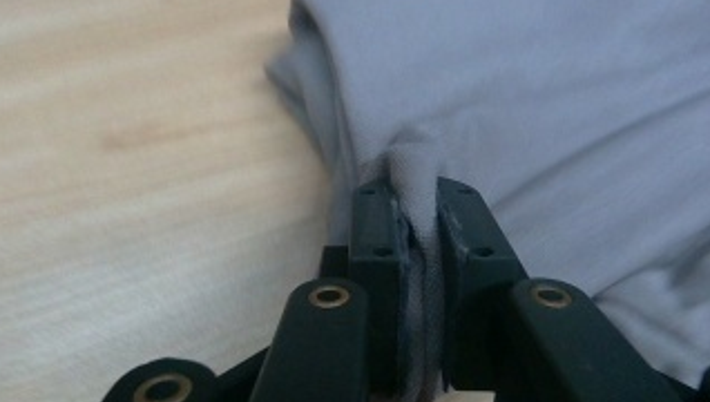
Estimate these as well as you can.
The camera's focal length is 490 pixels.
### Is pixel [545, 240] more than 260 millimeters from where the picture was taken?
no

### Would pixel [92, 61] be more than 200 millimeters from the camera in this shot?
no

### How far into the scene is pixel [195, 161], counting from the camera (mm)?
141 millimeters

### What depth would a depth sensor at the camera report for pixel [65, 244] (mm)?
126 millimeters

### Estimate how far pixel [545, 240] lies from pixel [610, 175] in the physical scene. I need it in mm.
32 millimeters

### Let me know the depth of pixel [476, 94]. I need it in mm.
136 millimeters

